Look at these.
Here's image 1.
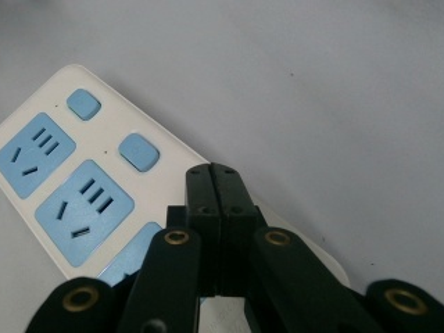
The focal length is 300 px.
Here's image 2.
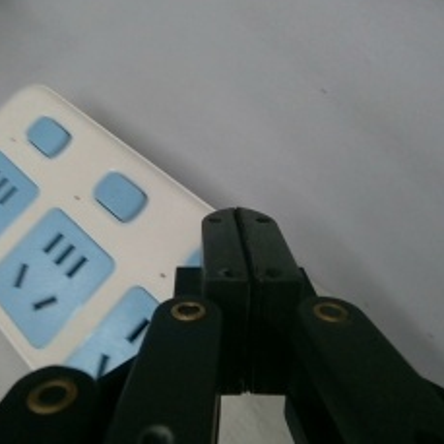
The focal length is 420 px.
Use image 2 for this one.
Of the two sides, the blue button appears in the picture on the left.
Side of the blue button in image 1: left.
